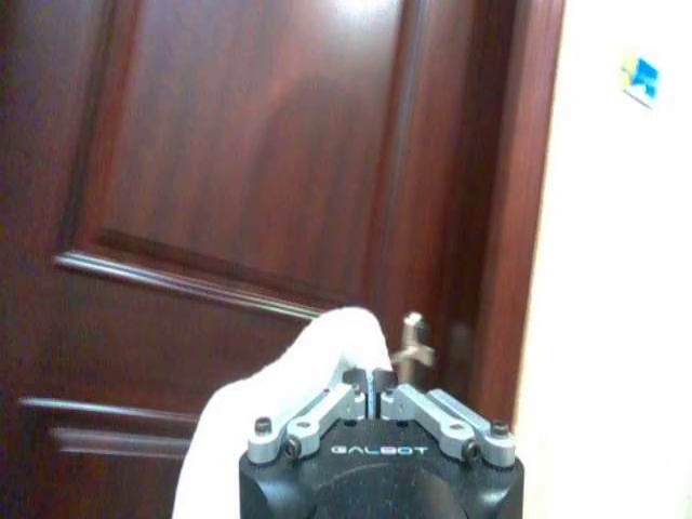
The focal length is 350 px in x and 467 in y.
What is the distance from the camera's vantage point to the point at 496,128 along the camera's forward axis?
1.839 ft

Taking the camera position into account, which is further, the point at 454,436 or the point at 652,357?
the point at 652,357

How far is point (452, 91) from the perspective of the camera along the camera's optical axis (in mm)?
589

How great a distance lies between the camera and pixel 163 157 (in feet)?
1.50

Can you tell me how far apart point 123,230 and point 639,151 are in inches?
31.80

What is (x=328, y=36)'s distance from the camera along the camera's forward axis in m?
0.53

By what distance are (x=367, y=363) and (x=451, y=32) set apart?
55.3cm

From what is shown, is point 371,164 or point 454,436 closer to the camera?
point 454,436

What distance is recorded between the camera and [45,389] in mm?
392

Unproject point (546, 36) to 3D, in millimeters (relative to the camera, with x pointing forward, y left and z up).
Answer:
(516, -290, 255)

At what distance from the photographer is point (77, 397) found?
0.40m

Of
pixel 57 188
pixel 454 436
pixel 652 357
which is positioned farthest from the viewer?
pixel 652 357

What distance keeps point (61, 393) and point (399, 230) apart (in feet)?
1.52

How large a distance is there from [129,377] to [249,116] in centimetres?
29.7

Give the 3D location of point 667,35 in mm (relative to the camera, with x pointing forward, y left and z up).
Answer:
(623, -563, 308)

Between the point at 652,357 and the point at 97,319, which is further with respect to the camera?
the point at 652,357

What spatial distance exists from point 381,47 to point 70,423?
0.56 metres

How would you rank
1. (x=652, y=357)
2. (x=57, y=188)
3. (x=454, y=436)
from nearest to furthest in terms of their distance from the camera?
(x=454, y=436), (x=57, y=188), (x=652, y=357)

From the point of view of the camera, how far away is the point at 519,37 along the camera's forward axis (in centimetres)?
54.9

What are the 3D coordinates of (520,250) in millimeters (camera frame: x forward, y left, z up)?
(510, -247, 17)

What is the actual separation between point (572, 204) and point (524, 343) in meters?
0.18

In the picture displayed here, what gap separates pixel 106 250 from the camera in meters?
0.43

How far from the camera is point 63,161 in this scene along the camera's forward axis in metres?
0.42
